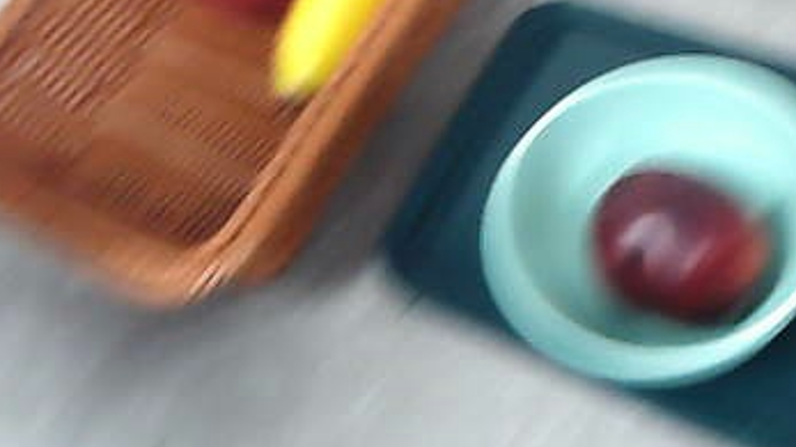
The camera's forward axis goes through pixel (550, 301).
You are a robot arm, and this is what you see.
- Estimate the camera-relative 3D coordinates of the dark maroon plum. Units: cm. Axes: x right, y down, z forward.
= (4.5, -1.7, 34.9)
